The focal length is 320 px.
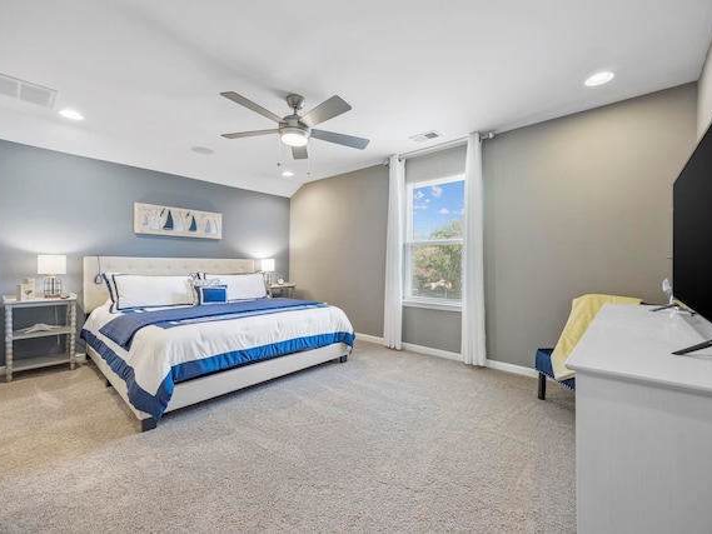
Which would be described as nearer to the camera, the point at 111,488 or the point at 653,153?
the point at 111,488

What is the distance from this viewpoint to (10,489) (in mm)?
1623

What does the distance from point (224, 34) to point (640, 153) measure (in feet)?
11.1

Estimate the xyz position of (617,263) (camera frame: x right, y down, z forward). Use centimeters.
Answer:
(229, -3, 291)

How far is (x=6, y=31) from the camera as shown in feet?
6.32

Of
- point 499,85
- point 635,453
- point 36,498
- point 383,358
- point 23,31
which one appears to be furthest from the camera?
point 383,358

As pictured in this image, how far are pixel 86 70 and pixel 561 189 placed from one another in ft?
13.5

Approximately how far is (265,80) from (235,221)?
306 cm

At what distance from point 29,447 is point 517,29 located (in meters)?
4.03

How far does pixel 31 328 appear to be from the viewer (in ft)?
10.7

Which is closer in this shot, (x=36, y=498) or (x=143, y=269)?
(x=36, y=498)

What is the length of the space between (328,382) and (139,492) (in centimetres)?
175

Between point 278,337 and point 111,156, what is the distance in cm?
312

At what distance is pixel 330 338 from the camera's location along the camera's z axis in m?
3.58

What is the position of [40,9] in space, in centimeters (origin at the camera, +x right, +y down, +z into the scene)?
(-178, -145, 177)

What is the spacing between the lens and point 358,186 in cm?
489

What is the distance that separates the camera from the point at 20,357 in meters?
3.34

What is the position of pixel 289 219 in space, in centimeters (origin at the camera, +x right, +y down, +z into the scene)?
(-124, -88, 596)

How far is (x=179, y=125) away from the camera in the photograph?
129 inches

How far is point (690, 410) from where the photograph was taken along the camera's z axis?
0.82 m

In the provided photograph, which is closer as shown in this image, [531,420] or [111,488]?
[111,488]

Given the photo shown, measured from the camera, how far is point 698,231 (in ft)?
4.57

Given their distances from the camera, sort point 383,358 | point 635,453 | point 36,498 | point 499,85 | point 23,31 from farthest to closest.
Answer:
point 383,358 → point 499,85 → point 23,31 → point 36,498 → point 635,453
